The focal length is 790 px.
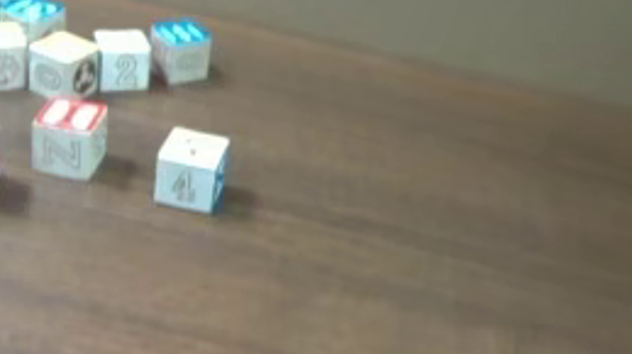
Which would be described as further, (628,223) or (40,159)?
(628,223)

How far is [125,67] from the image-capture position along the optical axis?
49.8 centimetres

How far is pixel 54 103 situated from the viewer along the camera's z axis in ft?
1.388

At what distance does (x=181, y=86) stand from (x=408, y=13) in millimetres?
193

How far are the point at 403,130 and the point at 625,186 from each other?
0.151 metres

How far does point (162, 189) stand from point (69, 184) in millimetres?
49

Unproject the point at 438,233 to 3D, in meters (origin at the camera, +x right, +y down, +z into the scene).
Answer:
(0.067, 0.030, 0.435)

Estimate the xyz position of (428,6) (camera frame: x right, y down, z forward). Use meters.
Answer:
(0.088, -0.133, 0.601)

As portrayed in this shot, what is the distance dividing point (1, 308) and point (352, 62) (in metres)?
0.333

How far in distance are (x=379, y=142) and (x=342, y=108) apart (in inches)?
1.76

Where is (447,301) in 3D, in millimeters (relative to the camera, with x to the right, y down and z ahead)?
(65, 60, 390)

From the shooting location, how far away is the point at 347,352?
351mm

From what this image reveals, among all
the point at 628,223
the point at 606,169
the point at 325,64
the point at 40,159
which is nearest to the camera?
the point at 40,159

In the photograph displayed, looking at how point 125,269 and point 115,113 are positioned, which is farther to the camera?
point 115,113

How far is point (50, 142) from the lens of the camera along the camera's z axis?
0.416 metres

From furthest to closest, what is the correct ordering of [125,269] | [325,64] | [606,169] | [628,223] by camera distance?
[325,64] → [606,169] → [628,223] → [125,269]

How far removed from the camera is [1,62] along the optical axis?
0.478 m

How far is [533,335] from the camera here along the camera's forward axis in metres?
0.377

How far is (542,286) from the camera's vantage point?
410 millimetres

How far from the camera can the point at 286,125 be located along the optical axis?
0.506m

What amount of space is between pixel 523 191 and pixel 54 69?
0.291m

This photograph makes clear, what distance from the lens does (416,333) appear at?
1.205 feet
